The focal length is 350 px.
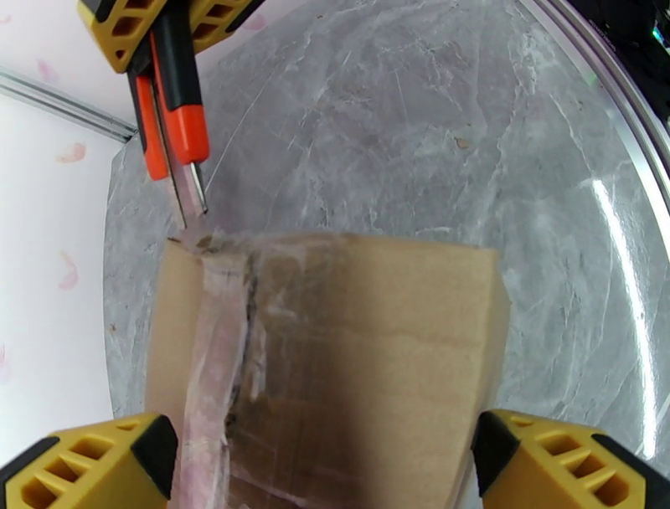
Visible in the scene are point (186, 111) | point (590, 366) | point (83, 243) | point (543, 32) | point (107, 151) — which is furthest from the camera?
point (107, 151)

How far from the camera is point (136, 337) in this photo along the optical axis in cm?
42.4

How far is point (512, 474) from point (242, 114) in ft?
1.371

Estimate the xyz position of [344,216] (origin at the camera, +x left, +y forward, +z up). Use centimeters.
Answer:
(-1.4, 28.7, 3.8)

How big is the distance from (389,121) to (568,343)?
0.225 metres

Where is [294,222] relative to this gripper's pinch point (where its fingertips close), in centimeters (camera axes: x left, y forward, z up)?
(3.2, 22.3, 8.4)

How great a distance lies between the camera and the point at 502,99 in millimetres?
231

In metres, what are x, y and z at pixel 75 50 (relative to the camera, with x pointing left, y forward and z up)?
(0.430, 0.381, 0.361)

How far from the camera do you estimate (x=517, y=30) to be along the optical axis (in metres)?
0.227

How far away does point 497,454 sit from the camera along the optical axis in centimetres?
7.6

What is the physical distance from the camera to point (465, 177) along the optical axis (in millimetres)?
240

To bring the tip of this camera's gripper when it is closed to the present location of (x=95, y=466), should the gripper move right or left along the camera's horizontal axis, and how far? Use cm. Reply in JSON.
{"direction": "left", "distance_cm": 5.4}

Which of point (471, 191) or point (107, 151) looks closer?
point (471, 191)

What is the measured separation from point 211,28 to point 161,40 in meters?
0.026

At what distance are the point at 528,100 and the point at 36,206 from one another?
67.3 cm

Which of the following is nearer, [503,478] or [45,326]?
[503,478]

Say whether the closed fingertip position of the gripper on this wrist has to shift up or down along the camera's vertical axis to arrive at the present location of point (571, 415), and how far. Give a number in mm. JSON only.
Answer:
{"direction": "down", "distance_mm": 54}

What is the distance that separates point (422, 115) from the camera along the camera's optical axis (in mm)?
265

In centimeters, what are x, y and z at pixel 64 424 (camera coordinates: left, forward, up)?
(39.3, 36.0, -24.1)

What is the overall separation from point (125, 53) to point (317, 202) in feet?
0.721

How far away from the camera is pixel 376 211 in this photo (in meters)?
0.274

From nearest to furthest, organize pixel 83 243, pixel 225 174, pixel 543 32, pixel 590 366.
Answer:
1. pixel 590 366
2. pixel 543 32
3. pixel 225 174
4. pixel 83 243

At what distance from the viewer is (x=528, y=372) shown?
196mm

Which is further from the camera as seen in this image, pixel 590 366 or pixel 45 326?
pixel 45 326

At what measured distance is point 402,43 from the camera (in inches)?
11.30

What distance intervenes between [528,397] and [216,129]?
1.413ft

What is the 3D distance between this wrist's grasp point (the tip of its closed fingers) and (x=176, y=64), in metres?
0.128
